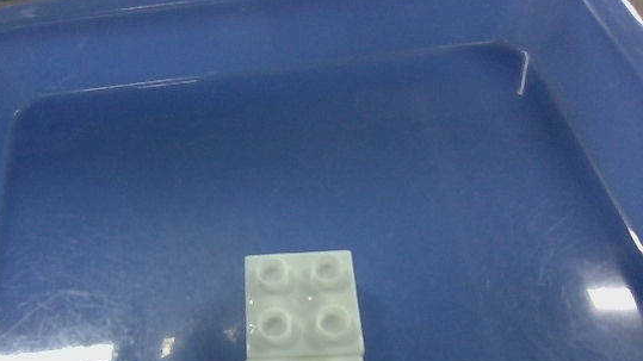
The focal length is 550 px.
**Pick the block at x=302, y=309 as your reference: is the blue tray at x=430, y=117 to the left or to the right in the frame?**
Right.

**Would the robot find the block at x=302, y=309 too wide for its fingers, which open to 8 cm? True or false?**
False.

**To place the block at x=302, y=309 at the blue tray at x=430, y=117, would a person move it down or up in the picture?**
Up.

